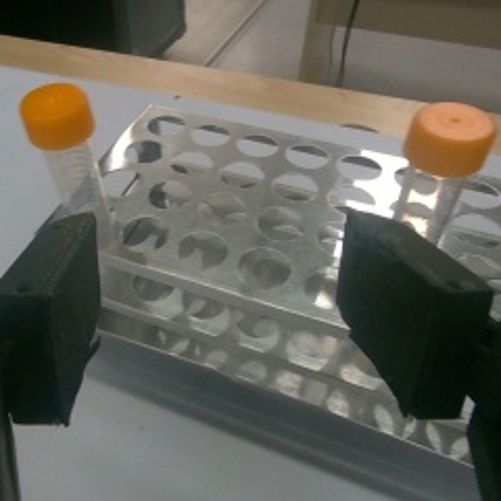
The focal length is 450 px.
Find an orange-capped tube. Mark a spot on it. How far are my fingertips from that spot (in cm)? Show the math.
Where the fingertips would meet: pixel (223, 285), depth ≈ 11.2 cm
Orange-capped tube: pixel (449, 138), depth ≈ 11.5 cm
Forward = object depth - fingertip depth = 11.5 - 11.2 = 0.3 cm
Right of the fingertips ≈ 5.8 cm
Down from the fingertips ≈ -3.7 cm
Distance = sqrt(forward^2 + right^2 + down^2) = sqrt(0.3^2 + 5.8^2 + (-3.7)^2) = 6.9 cm
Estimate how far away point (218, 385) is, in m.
0.21
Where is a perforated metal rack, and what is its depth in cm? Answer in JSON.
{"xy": [228, 193], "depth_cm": 18.6}
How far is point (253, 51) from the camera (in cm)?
200.6
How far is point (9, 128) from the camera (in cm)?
35.9
